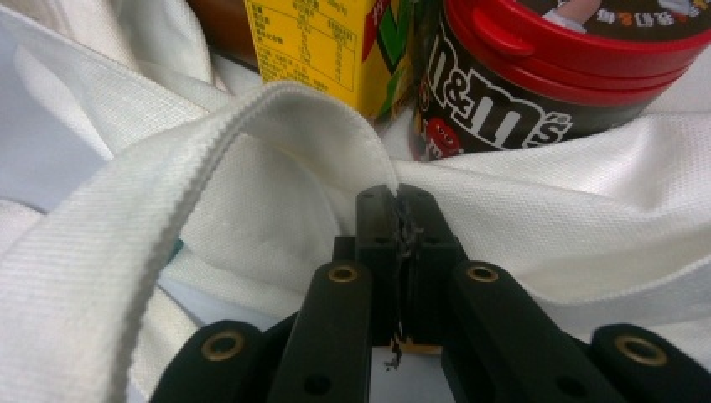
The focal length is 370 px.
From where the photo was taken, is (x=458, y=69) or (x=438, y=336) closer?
(x=438, y=336)

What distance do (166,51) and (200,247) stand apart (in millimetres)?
89

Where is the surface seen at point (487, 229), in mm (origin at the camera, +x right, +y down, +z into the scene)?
(38, 8, 103)

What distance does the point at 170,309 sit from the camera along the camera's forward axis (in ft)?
0.366

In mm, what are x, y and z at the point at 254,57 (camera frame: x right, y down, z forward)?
(-43, -61, 154)

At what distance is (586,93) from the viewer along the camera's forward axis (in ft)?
0.271

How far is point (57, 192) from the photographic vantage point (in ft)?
0.430

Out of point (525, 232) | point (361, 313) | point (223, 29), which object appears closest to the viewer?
point (361, 313)

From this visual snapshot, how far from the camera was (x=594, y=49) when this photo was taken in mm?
74

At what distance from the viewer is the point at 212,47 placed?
164 mm

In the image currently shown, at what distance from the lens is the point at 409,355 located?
10.1cm

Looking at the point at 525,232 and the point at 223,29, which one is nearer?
the point at 525,232

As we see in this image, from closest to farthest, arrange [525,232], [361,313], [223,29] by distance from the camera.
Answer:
[361,313], [525,232], [223,29]

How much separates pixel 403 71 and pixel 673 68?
0.074 metres

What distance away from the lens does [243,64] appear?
165 mm

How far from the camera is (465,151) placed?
0.374 ft

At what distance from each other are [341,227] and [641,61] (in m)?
0.078

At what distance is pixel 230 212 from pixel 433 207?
5.6cm

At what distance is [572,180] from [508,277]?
0.172 ft

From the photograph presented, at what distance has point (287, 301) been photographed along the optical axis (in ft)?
0.342

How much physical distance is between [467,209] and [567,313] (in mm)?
36

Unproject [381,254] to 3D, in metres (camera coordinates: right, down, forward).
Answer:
(0.005, 0.011, 0.073)

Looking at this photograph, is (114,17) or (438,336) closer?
(438,336)
